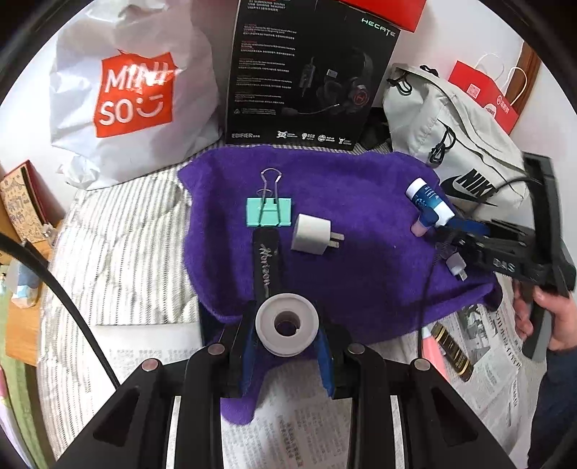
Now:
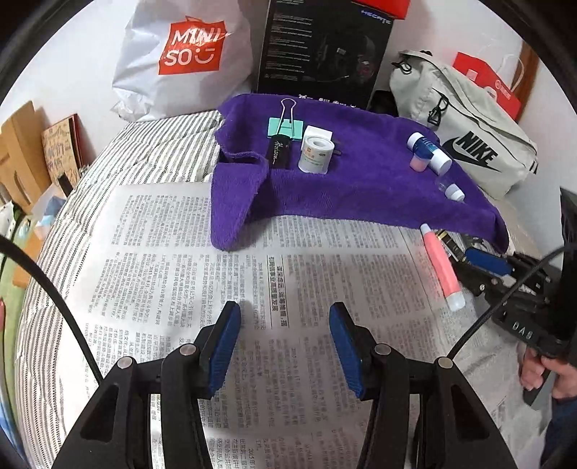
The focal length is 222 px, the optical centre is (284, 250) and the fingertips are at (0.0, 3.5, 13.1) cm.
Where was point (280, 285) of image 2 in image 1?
[292, 441]
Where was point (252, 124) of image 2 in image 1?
[227, 206]
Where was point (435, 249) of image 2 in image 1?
[432, 357]
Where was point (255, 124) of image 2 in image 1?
[230, 202]
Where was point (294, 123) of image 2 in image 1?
[279, 204]
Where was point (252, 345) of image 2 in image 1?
out of view
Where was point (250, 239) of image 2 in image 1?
[256, 399]
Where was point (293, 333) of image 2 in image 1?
out of view
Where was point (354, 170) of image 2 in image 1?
[354, 262]
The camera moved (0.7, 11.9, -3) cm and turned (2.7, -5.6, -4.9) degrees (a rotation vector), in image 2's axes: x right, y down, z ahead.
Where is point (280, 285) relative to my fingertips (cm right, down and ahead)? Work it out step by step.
Match in image 1: (292, 441)
Lens distortion: too large to triangulate
Depth by eye ≈ 14.0 cm
Right of the camera = (x - centre x) · depth / focal length = (280 - 284) · 14.0 / 222 = -0.3 cm
Down from the camera = (y - centre y) · depth / focal length = (285 - 250) · 14.0 / 222 = 2.2 cm
Offset = (right, down, depth) - fingertips = (-0.3, 2.2, 14.0) - (0.0, 3.5, 13.1) = (-0.3, -1.3, 0.9) cm
Would the fingertips close on that exact spot? maybe
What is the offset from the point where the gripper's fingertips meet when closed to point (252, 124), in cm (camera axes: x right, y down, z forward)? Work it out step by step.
Match in image 1: (227, 206)
Lens distortion: too large to triangulate
Depth by eye ≈ 24.3 cm
Right of the camera ≈ -4.1 cm
Down from the camera ≈ -15.8 cm
Offset = (right, down, depth) - fingertips = (-4.1, -15.8, 24.3) - (0.0, 3.5, 13.1) = (-4.1, -19.3, 11.2) cm
Would the fingertips close on that exact spot? no
